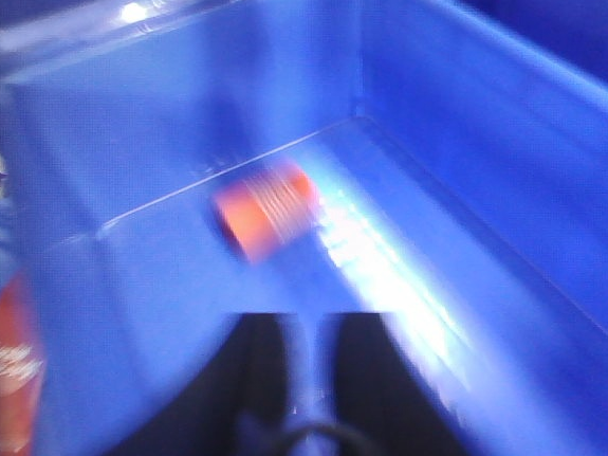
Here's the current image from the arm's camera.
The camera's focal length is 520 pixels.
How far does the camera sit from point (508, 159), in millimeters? 361 millimeters
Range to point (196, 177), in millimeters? 484 millimeters
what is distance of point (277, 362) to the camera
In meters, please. 0.098 meters
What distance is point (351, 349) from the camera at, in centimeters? 9.8 centimeters
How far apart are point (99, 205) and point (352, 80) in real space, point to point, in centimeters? 26.2 centimeters
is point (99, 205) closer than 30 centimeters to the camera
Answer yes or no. no
